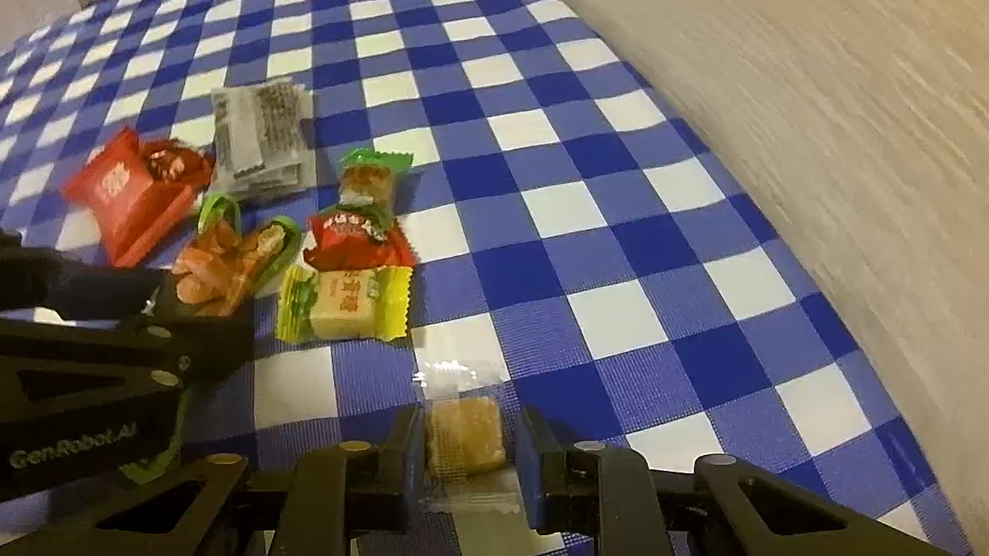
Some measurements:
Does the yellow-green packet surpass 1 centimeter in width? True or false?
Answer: True
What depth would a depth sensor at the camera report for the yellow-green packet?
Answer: 19.3 centimeters
